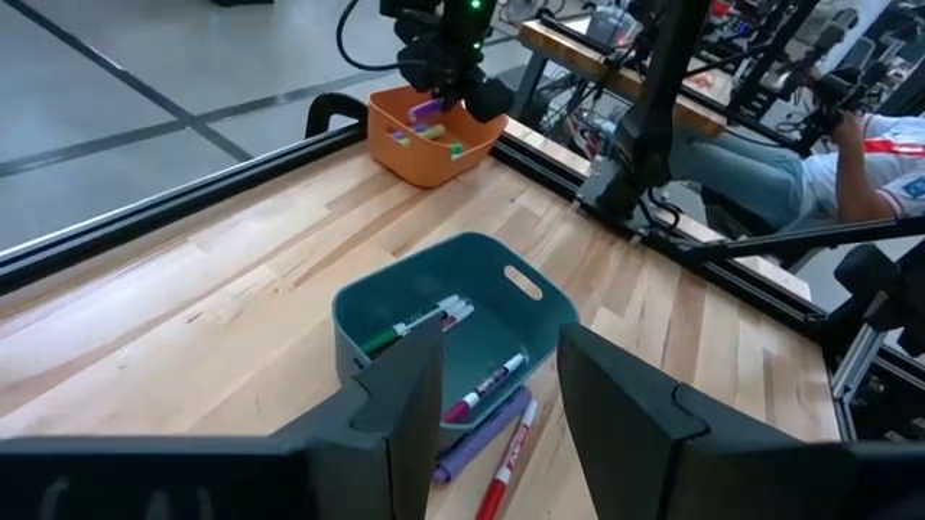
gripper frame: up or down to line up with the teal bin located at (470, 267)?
For pointing at the teal bin located at (470, 267), the required vertical shift in the tool frame is down.
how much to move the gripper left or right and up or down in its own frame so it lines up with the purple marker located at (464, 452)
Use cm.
Shift 1.2 cm to the left and 21.0 cm down.
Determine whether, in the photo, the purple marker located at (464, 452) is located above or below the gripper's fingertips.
In the photo, the purple marker located at (464, 452) is below the gripper's fingertips.
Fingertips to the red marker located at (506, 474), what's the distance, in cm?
30.0 cm, roughly.
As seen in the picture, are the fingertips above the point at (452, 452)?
Yes.
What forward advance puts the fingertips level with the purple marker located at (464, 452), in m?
That'd be 0.198 m.
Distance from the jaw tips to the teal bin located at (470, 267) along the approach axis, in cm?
Something like 36.1 cm.
